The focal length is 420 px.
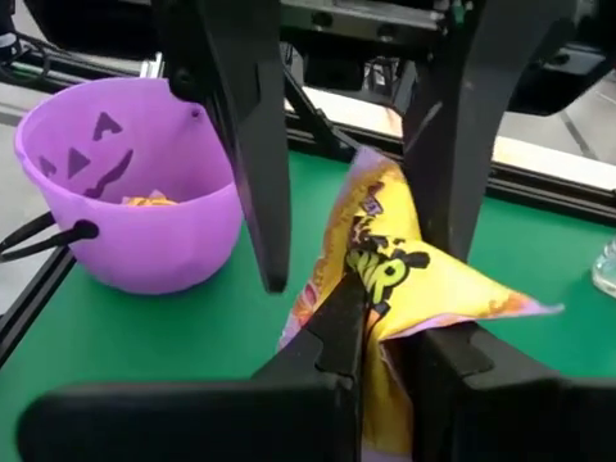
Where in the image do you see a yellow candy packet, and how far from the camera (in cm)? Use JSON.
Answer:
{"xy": [401, 257], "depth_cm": 8.7}

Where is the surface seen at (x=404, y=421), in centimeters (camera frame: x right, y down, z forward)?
(1.8, 3.6, 7.7)

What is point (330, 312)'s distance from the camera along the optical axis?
0.08 meters

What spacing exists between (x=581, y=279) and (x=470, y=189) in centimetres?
50.8

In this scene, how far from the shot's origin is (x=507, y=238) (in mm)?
531

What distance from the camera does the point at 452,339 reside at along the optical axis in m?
0.07

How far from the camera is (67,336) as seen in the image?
0.35 m

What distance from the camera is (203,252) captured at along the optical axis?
34.0cm

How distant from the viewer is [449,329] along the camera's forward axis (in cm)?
7.4

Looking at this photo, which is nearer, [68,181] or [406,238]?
[406,238]

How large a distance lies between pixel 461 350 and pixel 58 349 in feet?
1.18

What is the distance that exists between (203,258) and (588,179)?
63.3 cm

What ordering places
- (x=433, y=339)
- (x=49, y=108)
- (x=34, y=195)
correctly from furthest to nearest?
(x=34, y=195) → (x=49, y=108) → (x=433, y=339)

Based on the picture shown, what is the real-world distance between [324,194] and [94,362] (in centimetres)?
30.3

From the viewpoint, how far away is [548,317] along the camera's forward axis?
0.45m

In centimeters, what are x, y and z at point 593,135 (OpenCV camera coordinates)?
(198.2, -66.4, 276.1)

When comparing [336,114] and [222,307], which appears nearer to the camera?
[222,307]

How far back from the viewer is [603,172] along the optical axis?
2.234 feet
